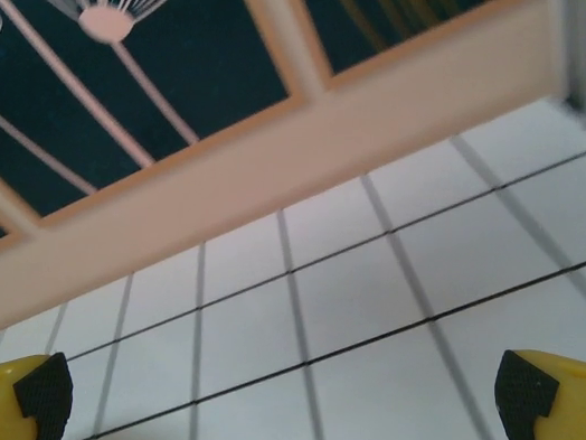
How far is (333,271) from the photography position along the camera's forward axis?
0.402m

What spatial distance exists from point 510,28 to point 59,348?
0.572 meters

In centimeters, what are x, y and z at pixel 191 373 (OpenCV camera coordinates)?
(-8.9, 13.4, 38.5)

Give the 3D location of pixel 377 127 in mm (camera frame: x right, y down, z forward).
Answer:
(87, -97, 462)

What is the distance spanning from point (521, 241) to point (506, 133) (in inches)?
5.53

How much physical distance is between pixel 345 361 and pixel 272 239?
171 mm

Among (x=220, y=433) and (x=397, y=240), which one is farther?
(x=397, y=240)

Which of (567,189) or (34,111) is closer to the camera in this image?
(567,189)

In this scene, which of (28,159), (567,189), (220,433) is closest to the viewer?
(220,433)

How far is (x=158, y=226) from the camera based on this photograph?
501 mm

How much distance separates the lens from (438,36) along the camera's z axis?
0.416m

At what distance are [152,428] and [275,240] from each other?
0.209m

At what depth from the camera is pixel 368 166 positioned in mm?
485

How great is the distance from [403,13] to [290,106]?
0.133m

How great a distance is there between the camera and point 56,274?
52.5cm

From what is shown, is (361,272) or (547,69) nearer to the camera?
(361,272)

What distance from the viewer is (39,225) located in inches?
18.95

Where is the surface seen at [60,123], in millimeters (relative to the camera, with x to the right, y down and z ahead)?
(-227, -94, 418)

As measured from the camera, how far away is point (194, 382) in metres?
0.377

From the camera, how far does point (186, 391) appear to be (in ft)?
1.226

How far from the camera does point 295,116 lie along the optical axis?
0.445m

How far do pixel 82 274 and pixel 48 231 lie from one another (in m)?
0.071

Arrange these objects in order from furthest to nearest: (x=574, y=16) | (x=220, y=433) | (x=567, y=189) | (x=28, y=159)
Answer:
(x=28, y=159)
(x=574, y=16)
(x=567, y=189)
(x=220, y=433)
